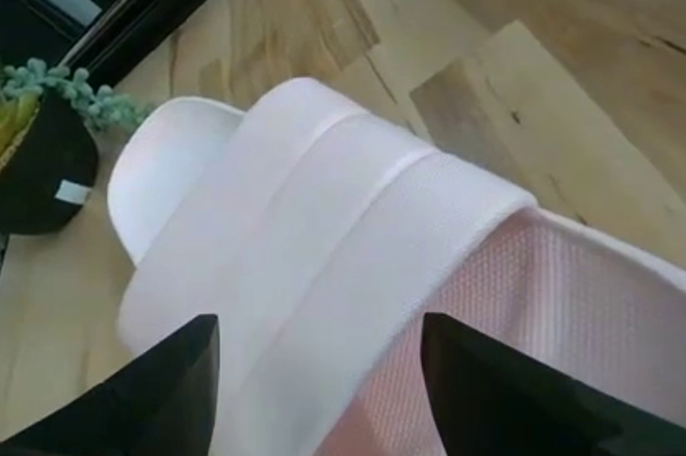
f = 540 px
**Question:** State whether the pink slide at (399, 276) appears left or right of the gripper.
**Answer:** right

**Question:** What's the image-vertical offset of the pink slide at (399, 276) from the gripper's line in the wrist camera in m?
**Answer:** up: 0.012 m

